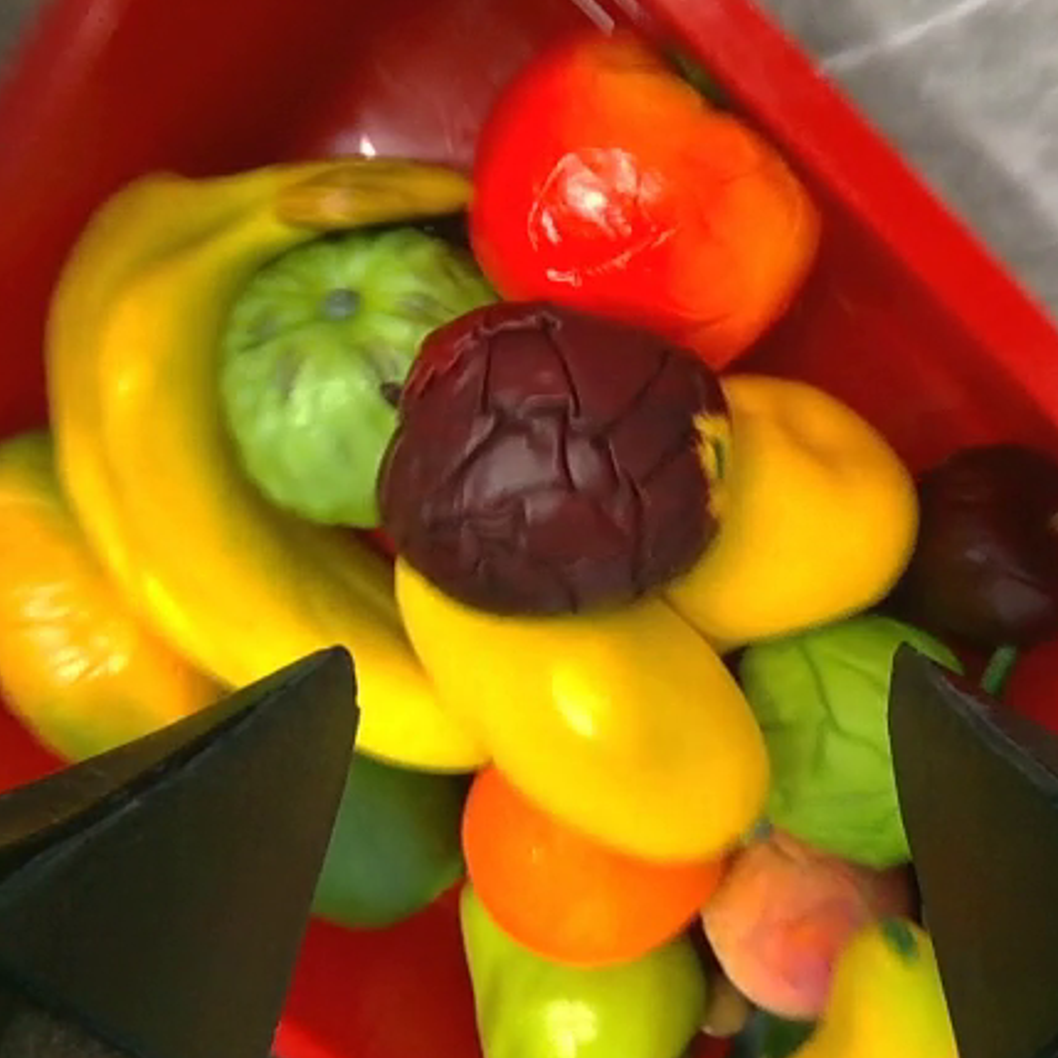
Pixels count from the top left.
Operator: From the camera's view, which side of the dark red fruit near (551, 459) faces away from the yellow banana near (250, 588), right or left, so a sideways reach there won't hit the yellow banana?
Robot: Right
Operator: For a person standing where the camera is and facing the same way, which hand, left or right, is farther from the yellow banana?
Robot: Right
